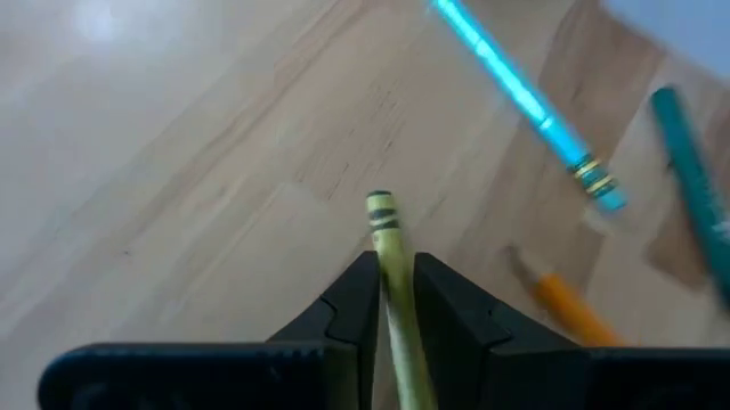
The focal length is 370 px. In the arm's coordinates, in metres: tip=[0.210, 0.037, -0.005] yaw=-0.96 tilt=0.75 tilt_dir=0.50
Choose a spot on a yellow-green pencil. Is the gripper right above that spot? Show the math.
Yellow-green pencil: at (389, 256)
Spot straight below the gripper: (402, 273)
Offset right in the picture ≈ -0.003 m
Offset up in the picture ≈ 0.005 m
Picture right, in the arm's axes = (cos(yaw), sin(yaw)) = (cos(-0.96), sin(-0.96)) = (0.574, -0.819)
Picture up, in the arm's axes = (-sin(yaw), cos(yaw)) = (0.819, 0.574)
Move = offset right × picture right + offset up × picture up = -0.003 × (0.574, -0.819) + 0.005 × (0.819, 0.574) = (0.002, 0.005) m
Target = tip + move = (0.210, 0.037) + (0.002, 0.005) = (0.212, 0.042) m
Distance to move = √(0.002² + 0.005²) = 0.005 m
Lined up (within 0.02 m)? 0.005 < 0.02, so yes
